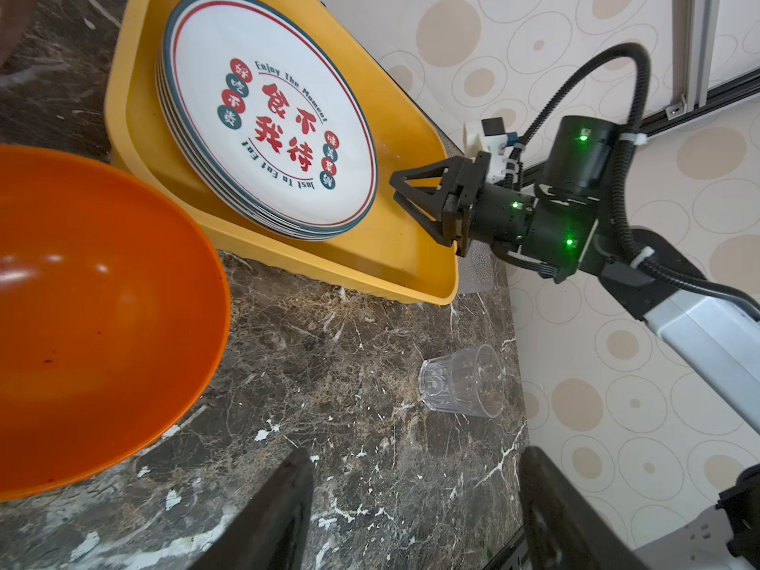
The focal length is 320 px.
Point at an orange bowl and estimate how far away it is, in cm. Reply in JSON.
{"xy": [76, 316], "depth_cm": 15.5}
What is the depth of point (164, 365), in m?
0.166
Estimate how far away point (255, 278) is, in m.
0.277
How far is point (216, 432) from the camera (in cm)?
23.1
